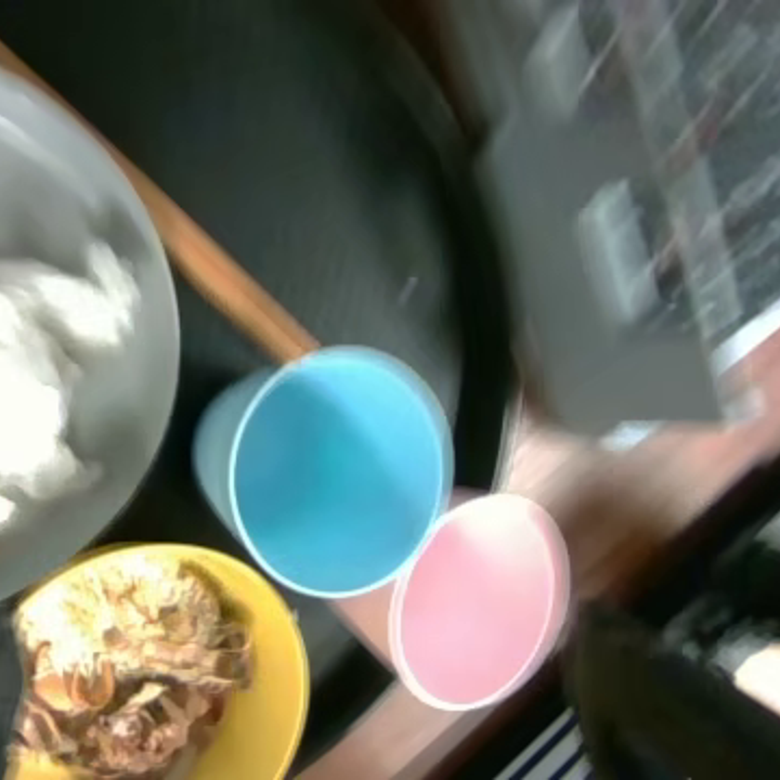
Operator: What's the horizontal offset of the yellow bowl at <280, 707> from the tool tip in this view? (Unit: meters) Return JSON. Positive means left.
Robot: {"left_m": 0.009}
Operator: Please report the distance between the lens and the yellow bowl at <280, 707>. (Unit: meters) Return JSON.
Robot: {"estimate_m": 0.273}
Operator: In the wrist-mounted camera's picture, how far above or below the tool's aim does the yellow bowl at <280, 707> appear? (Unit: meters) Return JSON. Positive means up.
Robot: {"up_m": -0.158}
